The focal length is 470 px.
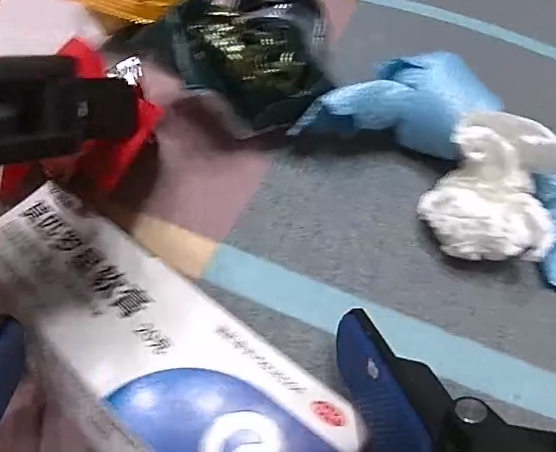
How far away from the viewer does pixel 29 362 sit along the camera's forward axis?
12.2 cm

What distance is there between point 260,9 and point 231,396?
136 mm

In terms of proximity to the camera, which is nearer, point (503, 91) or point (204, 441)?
point (204, 441)

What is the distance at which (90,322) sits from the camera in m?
0.113

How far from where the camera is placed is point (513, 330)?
0.136 m

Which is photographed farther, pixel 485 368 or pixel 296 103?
pixel 296 103

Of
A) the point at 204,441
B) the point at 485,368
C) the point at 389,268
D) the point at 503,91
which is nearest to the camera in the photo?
the point at 204,441

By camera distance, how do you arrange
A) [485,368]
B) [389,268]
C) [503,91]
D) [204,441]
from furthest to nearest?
[503,91] → [389,268] → [485,368] → [204,441]

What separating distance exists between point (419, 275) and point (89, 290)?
0.336ft

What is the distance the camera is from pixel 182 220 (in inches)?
6.34

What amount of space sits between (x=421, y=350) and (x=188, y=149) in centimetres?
11.5

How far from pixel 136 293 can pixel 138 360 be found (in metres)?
0.019

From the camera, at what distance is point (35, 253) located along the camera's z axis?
4.93 inches

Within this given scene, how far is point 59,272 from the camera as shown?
12.2 centimetres

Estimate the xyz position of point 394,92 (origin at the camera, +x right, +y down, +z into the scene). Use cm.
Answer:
(4.3, -4.6, 15.8)

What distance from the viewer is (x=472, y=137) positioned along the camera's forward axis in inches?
5.65

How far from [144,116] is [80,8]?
0.183 m

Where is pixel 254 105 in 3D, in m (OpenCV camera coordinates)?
(-0.007, -0.041, 0.157)

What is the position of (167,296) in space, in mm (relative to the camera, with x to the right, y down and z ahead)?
(-28, 19, 118)

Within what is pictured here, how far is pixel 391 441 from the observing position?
88 mm

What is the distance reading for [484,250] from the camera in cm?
14.0

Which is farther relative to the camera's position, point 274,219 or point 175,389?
point 274,219

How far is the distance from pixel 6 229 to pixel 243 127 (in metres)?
0.091
